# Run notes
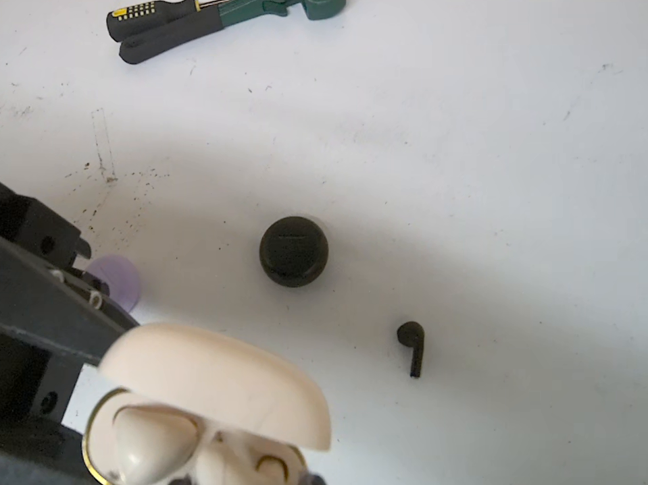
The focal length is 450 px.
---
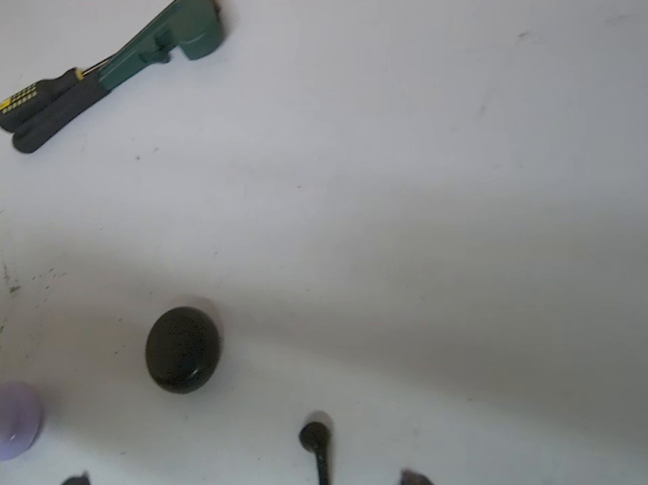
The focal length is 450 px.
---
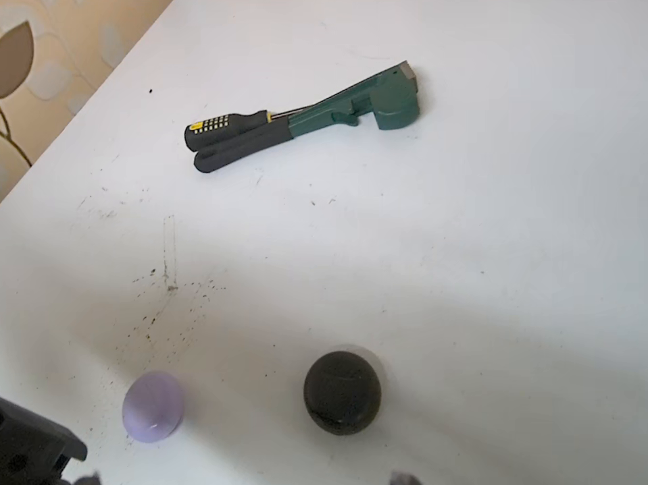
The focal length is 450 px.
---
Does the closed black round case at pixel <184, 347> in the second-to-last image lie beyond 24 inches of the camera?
no
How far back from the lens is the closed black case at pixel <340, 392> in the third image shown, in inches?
11.6 inches
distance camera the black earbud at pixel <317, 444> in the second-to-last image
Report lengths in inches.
9.3 inches
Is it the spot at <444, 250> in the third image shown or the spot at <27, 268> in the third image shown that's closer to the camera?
the spot at <444, 250> in the third image shown
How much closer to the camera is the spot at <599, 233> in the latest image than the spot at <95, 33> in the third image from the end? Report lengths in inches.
4.9 inches
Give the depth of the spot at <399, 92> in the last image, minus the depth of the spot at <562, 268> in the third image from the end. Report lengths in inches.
3.4 inches
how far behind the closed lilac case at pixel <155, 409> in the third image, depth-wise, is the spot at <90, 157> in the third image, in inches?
8.8 inches
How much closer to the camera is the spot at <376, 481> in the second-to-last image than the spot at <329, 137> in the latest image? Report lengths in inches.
8.1 inches
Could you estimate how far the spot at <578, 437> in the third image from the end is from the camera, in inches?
11.3 inches
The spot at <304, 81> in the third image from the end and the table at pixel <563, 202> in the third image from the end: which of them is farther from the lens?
the spot at <304, 81> in the third image from the end
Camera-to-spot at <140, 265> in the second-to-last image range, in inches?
12.3 inches
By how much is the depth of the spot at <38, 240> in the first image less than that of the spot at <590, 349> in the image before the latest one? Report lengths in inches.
3.7 inches
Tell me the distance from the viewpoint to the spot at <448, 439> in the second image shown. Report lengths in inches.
9.2 inches
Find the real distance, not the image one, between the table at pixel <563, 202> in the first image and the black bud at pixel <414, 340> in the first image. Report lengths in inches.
5.5 inches
